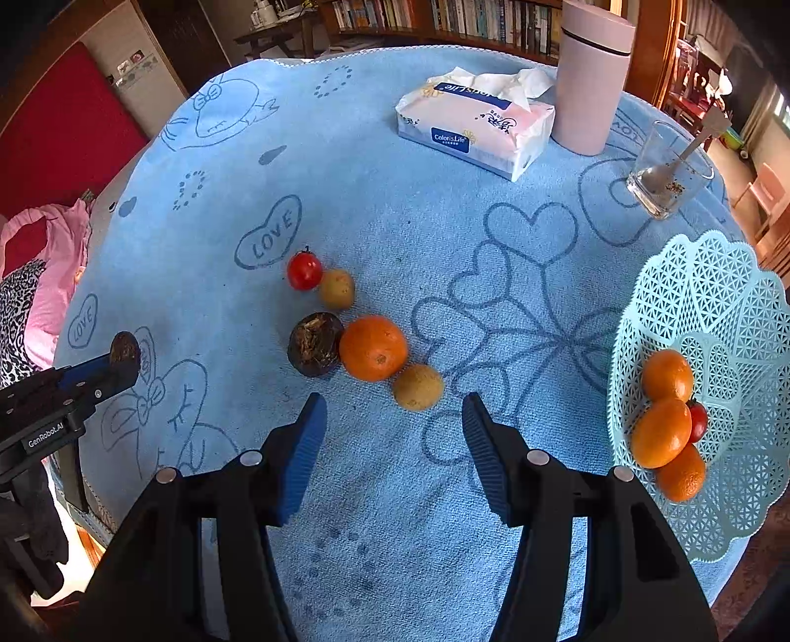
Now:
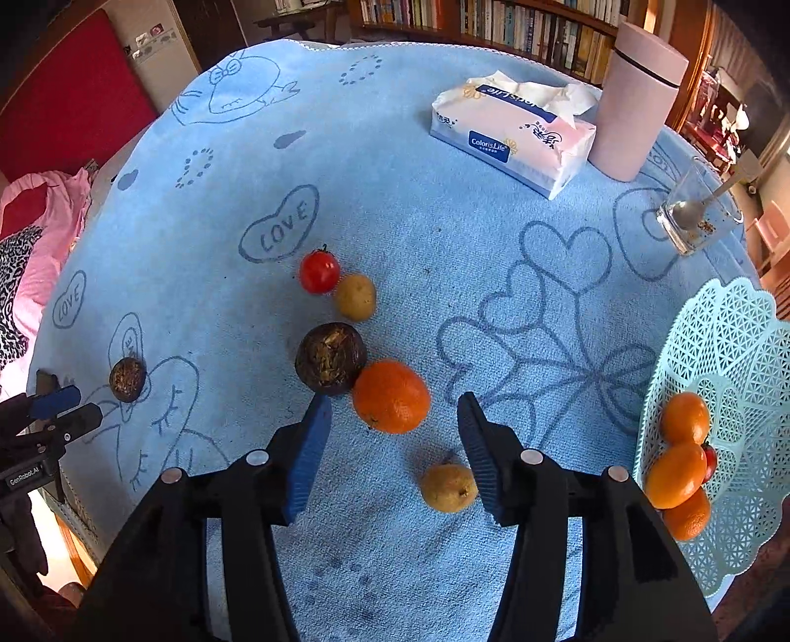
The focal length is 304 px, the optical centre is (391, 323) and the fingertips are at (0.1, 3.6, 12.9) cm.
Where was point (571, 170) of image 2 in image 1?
[531, 150]
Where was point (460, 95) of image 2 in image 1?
[420, 96]
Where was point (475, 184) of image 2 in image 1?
[440, 176]
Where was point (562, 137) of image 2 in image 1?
[517, 121]
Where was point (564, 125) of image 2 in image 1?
[518, 110]
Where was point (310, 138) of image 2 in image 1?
[290, 152]
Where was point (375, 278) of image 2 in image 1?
[354, 271]
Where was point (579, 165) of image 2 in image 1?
[542, 145]
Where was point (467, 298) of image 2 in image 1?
[436, 279]
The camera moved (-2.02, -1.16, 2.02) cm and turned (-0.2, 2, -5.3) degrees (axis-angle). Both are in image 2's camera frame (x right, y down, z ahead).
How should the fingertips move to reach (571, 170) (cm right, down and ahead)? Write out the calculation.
In image 1: (531, 150)
Lens distortion: too large to triangulate
Depth by eye ≈ 18.4 cm
Right of the camera ≈ 14.0 cm
Down from the camera ≈ -12.0 cm
From the fingertips = (right, down, depth) − fingertips = (14.0, -12.0, 18.4) − (0.1, 3.6, 12.9) = (13.9, -15.6, 5.5) cm
Would the fingertips close on that exact spot? no
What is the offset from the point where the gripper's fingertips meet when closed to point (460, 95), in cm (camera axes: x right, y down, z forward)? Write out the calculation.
In image 1: (420, 96)
Lens distortion: too large to triangulate
Depth by eye ≈ 19.6 cm
Right of the camera ≈ 5.7 cm
Down from the camera ≈ -19.0 cm
From the fingertips = (right, down, depth) − fingertips = (5.7, -19.0, 19.6) − (0.1, 3.6, 12.9) = (5.6, -22.6, 6.7) cm
Would the fingertips close on that exact spot? no
